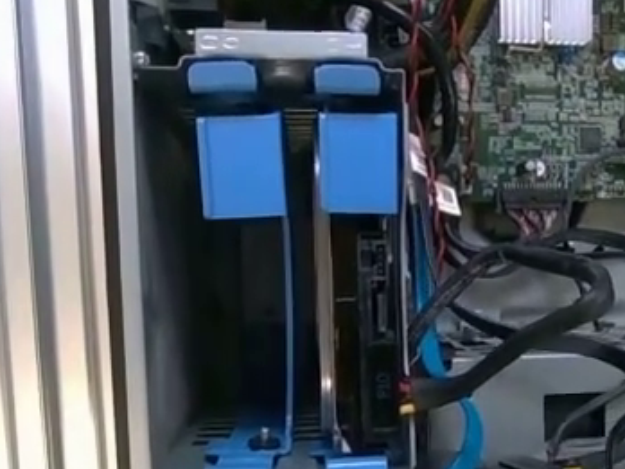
If I'm looking through this camera, how far away is pixel (372, 133) in centimetres? Round it. Roughly 19 cm.
distance camera the disk located at (360, 317)
(Unit: centimetres) Round it. Around 20 cm.
From the camera, how far is pixel (609, 248) in centimetres? Round it. Depth: 34 cm.
Give me the range from the camera to pixel (505, 216). (Unit: centimetres) Round it. Pixel (505, 216) sits about 33 cm away.
Estimate how far from the lens pixel (126, 423) is. (Unit: centimetres) Round it. Roughly 18 cm from the viewpoint.
Give the depth of pixel (128, 254) relative to the camera. (Unit: centimetres) Round it. I'd say 18 cm.
How far away does pixel (331, 311) sit from the point where this was shot in centimetres? Round it. Estimated at 20 cm.
